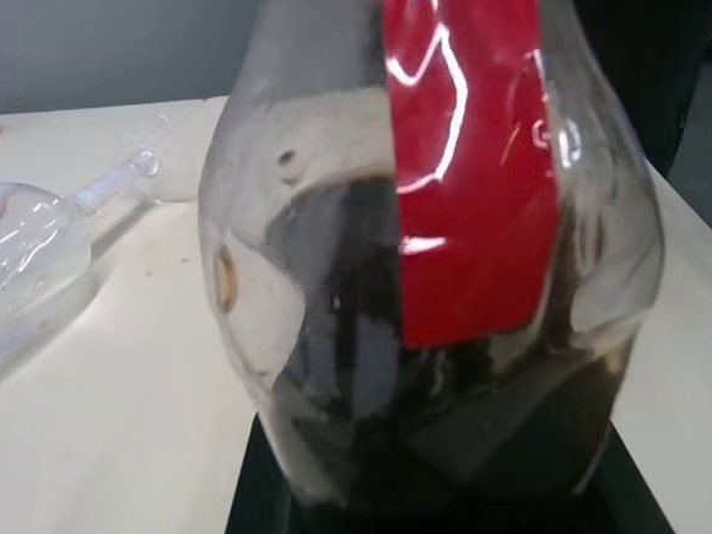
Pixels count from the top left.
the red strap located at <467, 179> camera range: 8.2 cm
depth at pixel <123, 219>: 32.9 cm
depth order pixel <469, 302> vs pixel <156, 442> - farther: pixel <156, 442>
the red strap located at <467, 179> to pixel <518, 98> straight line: 1.6 cm
